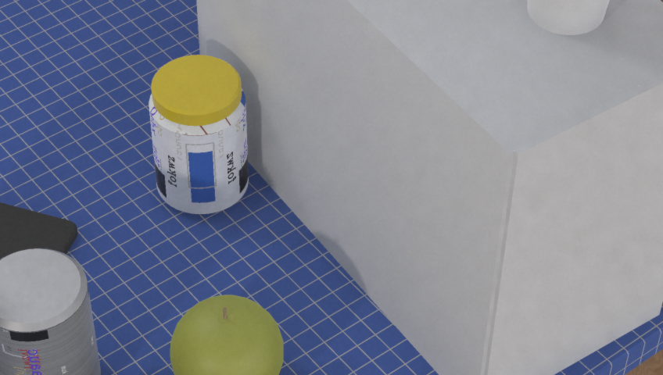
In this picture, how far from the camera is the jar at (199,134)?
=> 1.181 m
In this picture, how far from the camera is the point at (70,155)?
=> 1.296 m
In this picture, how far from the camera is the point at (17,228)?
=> 1.227 m
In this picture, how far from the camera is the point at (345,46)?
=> 1.057 m
